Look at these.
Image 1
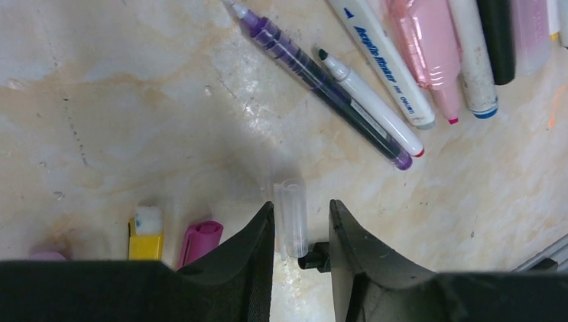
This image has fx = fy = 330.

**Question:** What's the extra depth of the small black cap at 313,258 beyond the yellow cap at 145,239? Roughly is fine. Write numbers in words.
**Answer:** Five centimetres

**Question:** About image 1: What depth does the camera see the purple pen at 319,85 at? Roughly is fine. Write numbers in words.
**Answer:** Fourteen centimetres

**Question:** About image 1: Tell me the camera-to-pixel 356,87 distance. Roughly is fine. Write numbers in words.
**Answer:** Fourteen centimetres

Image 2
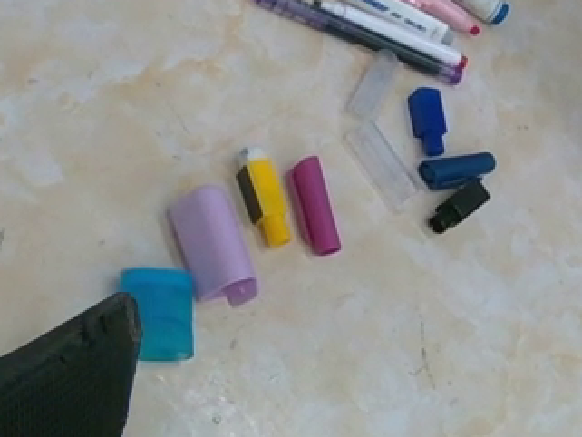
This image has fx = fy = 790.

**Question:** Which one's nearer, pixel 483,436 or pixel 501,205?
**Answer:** Pixel 483,436

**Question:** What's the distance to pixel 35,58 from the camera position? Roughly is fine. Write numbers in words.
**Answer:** Thirty-one centimetres

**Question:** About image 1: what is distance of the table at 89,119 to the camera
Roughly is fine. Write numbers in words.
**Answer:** Eleven centimetres

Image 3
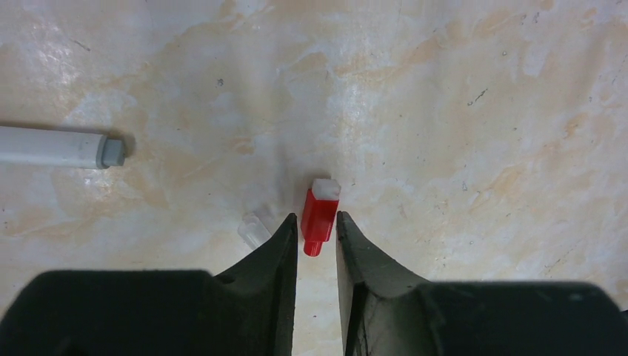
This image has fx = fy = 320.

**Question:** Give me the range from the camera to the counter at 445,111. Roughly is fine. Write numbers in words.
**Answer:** Fifteen centimetres

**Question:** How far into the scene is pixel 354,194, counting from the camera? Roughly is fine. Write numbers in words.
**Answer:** Sixteen centimetres

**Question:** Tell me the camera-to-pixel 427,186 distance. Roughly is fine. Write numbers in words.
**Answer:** Seventeen centimetres

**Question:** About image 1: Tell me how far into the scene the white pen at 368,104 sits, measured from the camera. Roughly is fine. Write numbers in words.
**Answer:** Fifteen centimetres

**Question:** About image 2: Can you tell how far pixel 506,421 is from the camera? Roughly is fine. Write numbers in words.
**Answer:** Thirty-four centimetres

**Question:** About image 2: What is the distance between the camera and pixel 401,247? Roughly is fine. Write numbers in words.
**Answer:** Thirty-five centimetres

